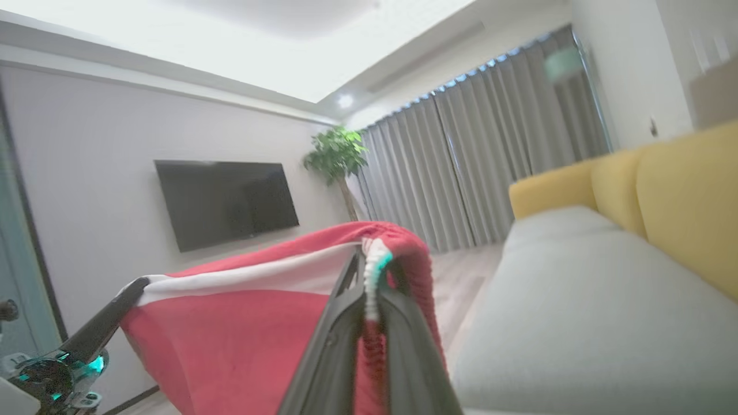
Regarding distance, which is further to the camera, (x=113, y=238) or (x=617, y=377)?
(x=113, y=238)

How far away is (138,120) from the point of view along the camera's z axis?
212.1cm

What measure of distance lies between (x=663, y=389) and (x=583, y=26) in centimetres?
324.6

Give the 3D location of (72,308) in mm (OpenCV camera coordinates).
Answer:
(-1769, 459, 1613)

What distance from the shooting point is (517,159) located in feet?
10.76

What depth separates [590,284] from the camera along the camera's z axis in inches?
29.87

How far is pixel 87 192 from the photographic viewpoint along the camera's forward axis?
5.858 ft

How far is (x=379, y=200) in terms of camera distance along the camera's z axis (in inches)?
170.19

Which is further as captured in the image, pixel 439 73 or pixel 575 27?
pixel 439 73

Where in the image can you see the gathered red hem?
[398,253]

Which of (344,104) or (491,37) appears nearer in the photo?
(491,37)

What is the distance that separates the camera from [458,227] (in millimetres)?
3761

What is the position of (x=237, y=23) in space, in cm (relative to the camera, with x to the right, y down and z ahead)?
(-100.9, -158.8, 211.6)

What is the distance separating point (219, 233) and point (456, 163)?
2.83m

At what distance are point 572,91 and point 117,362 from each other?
14.858 feet

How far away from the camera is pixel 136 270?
1.91m

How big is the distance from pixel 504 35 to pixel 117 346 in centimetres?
450.0

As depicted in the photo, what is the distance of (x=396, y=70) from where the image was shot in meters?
3.47
